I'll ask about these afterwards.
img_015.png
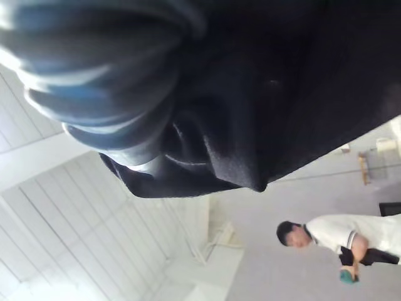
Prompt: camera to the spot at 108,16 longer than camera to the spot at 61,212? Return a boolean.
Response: false

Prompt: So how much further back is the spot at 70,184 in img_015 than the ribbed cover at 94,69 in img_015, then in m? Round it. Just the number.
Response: 2.20

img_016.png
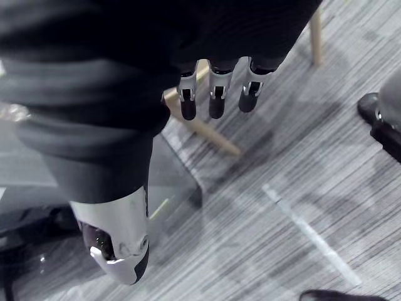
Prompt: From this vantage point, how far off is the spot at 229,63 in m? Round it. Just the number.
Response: 0.12

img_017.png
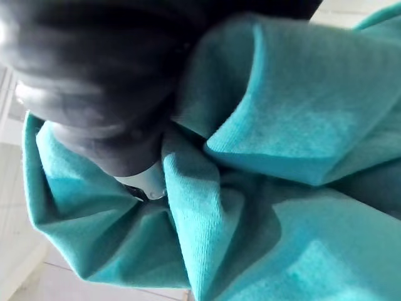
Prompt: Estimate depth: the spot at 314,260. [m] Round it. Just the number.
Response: 0.07

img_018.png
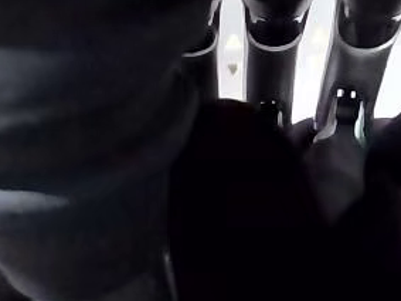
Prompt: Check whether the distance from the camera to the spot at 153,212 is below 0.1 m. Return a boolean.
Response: true

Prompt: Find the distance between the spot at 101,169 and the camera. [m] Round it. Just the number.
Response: 0.06

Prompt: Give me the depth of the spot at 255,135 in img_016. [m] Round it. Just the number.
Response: 0.61

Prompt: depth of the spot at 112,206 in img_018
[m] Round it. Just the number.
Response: 0.07

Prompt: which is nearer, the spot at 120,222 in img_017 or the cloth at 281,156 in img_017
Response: cloth at 281,156 in img_017

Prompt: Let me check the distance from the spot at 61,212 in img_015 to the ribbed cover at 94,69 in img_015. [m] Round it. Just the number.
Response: 2.69

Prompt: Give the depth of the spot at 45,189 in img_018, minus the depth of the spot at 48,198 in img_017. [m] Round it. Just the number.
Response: -0.02

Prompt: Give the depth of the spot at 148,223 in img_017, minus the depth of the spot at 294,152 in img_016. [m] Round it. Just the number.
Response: -0.46

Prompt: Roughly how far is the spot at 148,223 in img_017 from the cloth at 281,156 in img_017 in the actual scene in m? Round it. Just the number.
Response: 0.07

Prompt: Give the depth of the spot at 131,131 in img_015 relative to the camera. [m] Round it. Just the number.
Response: 0.09

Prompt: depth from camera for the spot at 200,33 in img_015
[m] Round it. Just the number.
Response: 0.08

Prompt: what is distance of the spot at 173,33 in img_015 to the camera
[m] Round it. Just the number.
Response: 0.07

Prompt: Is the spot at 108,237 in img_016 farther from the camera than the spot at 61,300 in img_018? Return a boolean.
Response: true

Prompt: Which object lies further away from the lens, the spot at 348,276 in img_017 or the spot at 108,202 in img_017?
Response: spot at 108,202 in img_017

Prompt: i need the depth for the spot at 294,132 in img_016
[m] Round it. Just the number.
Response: 0.56

